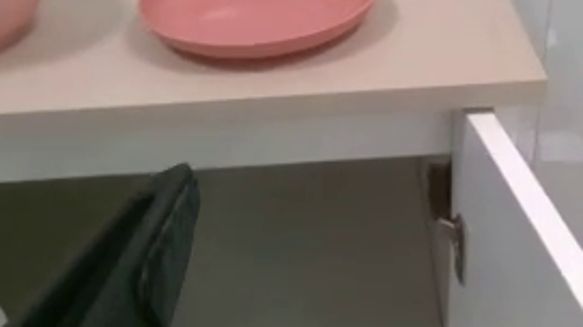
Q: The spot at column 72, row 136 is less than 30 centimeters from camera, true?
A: No
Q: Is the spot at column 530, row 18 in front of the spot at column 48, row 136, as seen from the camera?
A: No
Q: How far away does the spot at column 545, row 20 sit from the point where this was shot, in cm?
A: Around 103.5 centimeters
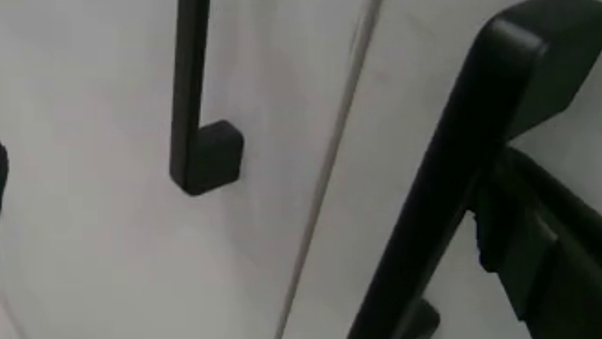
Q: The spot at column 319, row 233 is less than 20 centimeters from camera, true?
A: Yes
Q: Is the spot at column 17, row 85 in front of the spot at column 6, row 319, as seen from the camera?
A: Yes
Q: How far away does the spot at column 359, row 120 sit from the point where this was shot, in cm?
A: Around 14.3 centimeters
